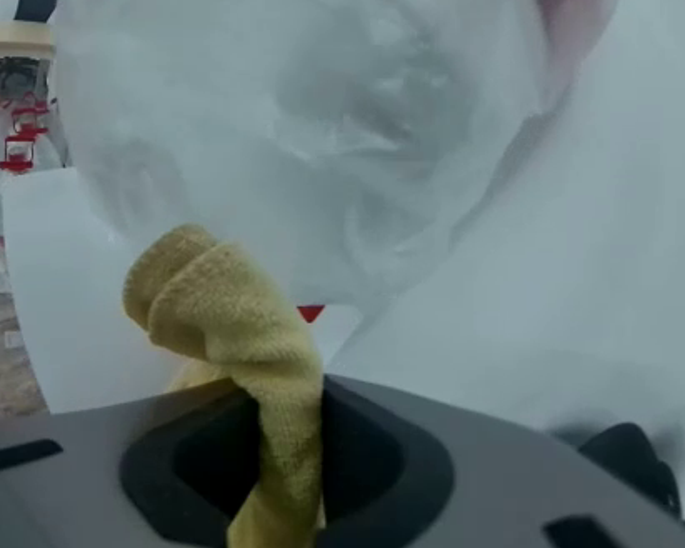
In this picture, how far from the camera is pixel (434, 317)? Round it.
28 cm

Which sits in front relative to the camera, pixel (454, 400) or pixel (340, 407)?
pixel (340, 407)

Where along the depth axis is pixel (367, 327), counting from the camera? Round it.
31 cm

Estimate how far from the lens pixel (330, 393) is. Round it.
9 cm

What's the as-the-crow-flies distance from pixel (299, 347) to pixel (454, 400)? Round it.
30 cm

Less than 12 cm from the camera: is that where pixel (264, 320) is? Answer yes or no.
yes

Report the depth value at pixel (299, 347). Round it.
9 cm

